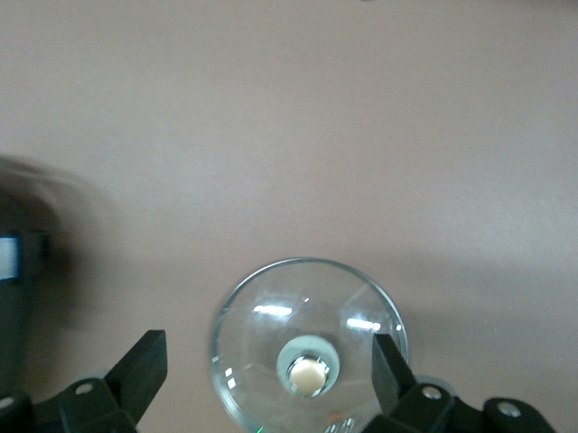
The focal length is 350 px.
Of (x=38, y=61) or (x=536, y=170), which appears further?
(x=38, y=61)

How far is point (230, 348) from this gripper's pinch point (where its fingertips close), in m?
0.290

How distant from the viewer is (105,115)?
442mm

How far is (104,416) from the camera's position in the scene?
87 millimetres

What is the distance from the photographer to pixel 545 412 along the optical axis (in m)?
0.414

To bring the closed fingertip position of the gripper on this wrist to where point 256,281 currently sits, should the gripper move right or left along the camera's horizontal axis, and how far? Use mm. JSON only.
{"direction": "left", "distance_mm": 34}

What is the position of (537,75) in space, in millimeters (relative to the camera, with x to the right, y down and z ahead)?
(295, -174, 416)

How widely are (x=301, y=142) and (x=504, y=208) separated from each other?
258 mm

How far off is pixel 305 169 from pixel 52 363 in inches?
16.05

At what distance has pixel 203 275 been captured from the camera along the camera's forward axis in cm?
43.6

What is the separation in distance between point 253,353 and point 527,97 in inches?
17.87

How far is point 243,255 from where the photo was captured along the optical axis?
0.433 meters

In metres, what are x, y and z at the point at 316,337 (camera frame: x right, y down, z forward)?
(0.028, 0.133, 0.396)

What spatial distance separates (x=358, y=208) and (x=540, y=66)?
276 mm

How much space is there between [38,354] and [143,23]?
0.445 m

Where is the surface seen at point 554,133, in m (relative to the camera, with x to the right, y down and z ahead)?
(0.315, -0.104, 0.415)

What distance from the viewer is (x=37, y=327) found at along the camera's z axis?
0.447 meters

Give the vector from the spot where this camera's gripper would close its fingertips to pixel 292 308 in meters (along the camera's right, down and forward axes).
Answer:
(0.011, 0.046, 0.263)

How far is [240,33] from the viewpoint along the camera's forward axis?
0.434 m

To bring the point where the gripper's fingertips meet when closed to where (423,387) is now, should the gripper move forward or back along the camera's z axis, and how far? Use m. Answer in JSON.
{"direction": "back", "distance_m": 0.056}

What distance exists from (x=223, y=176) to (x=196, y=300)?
159 mm

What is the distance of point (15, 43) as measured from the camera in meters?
0.448

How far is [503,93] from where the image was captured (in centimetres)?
41.8
